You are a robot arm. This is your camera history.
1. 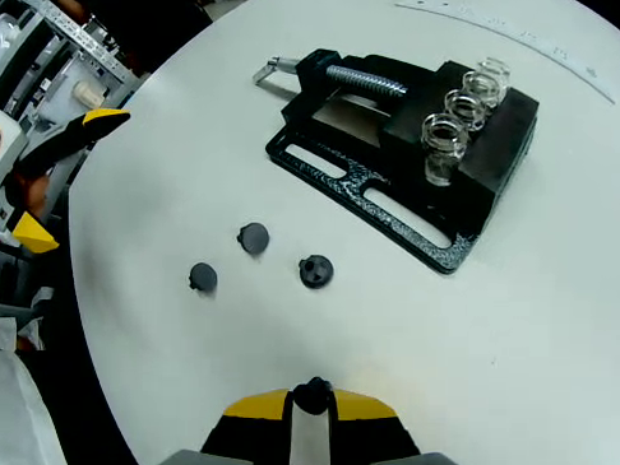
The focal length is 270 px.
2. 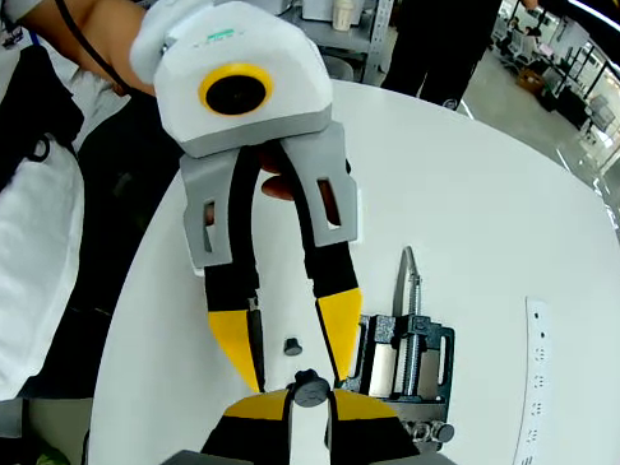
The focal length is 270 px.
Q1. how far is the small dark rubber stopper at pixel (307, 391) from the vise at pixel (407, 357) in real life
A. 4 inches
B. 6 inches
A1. B

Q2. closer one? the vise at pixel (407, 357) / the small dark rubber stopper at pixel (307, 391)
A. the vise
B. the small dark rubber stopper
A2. B

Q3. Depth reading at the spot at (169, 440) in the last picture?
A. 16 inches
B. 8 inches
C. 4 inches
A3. B

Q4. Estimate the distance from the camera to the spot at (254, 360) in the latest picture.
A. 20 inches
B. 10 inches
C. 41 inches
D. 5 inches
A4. D

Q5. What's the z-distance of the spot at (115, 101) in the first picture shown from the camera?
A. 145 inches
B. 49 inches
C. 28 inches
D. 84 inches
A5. C

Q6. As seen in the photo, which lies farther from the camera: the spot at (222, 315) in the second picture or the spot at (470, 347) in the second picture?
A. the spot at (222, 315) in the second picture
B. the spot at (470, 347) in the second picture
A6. B

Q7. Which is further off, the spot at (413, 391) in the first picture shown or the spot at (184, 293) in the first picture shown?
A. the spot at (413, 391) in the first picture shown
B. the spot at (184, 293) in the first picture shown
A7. B

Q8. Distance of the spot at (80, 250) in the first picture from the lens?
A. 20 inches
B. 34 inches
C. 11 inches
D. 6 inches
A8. C

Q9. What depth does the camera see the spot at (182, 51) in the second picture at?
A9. 3 inches

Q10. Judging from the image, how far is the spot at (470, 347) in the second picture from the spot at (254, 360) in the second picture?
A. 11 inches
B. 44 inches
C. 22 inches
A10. A

